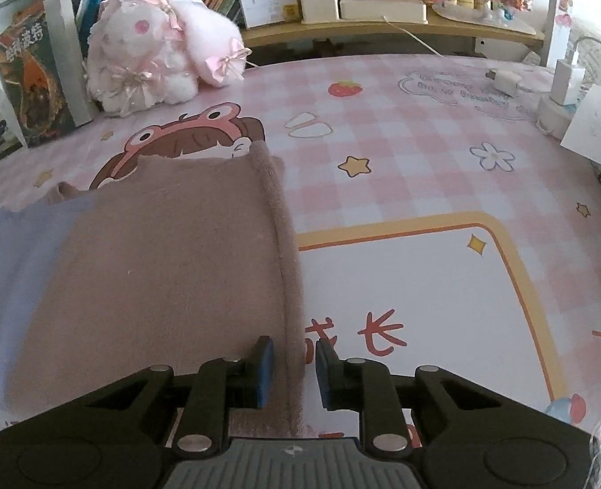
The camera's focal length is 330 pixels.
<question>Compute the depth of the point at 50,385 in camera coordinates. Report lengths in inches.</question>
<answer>About 5.8 in from the camera.</answer>
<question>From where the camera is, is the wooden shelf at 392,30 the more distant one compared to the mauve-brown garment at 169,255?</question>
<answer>Yes</answer>
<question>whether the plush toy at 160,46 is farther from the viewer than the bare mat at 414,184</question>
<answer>Yes</answer>
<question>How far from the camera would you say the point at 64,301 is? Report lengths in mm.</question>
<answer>Its depth is about 182 mm.</answer>
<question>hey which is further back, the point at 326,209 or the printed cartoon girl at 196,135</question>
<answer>Probably the printed cartoon girl at 196,135.</answer>
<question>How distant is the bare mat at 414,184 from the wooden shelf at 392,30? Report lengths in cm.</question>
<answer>Around 30.2 cm.</answer>
